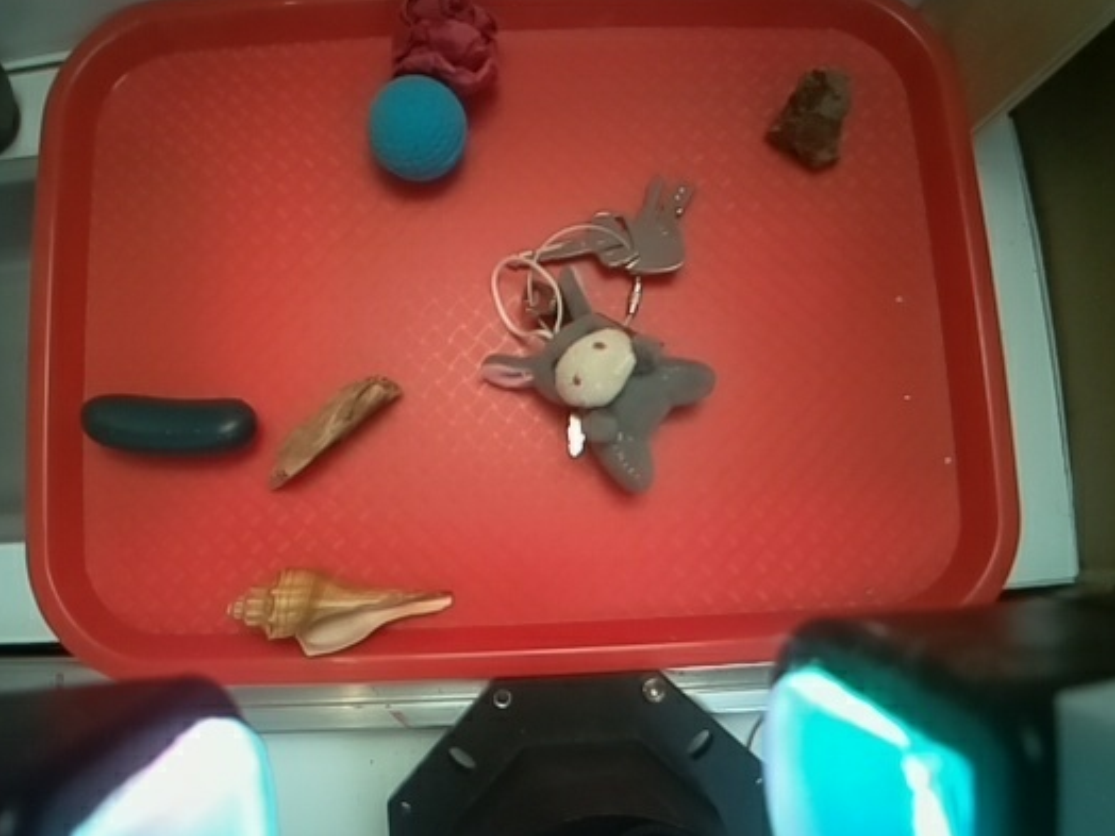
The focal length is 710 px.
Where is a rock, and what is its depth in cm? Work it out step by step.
Location: (811, 118)
Endpoints: (788, 97), (843, 132)
Size in pixels = √((843 - 788)² + (132 - 97)²) = 65 px
Real size ≈ 2.9 cm
Depth = focal length × real size / size in pixels = 710 × 2.9 / 65 = 31.7 cm
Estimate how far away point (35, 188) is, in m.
0.299
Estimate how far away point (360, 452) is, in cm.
30.0
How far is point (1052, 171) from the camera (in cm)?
30.4
